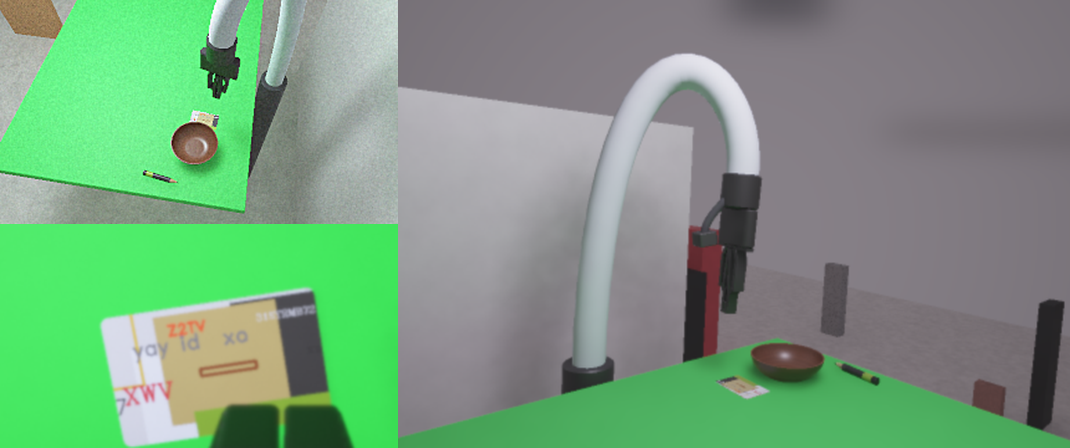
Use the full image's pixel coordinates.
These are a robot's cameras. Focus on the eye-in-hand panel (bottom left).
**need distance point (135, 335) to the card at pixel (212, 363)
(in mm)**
33 mm.

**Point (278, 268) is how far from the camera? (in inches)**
9.5 in.

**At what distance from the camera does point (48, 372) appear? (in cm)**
26.4 cm.

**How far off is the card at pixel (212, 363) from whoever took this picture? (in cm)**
25.2 cm.

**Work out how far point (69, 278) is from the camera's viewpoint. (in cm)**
25.4 cm.

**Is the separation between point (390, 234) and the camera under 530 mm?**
Yep.

